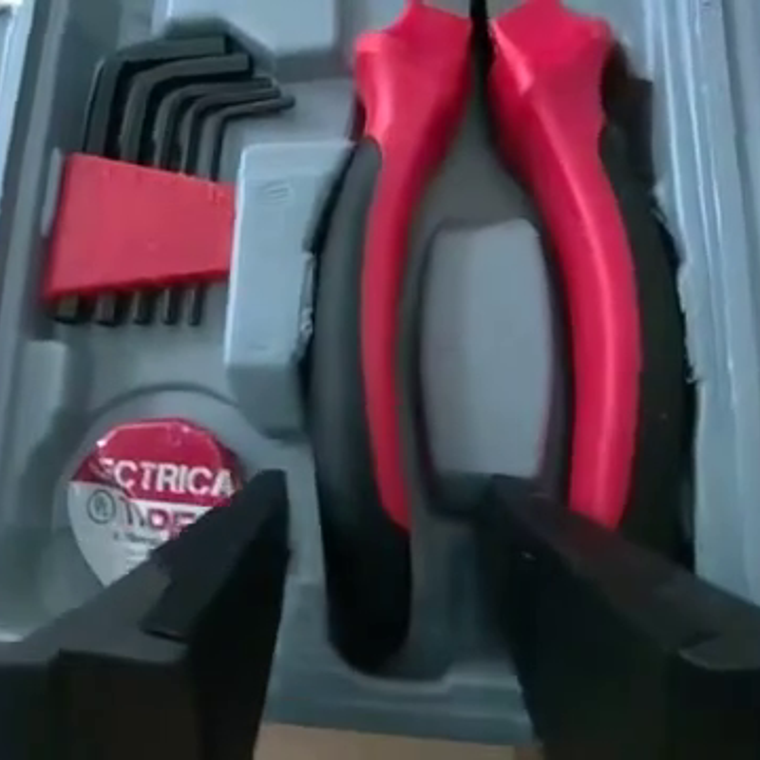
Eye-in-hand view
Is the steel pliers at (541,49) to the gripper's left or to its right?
Right!
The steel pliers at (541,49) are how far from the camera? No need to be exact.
I'd estimate 106 mm.
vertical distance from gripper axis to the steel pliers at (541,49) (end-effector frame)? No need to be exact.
Nudge it 69 mm up.
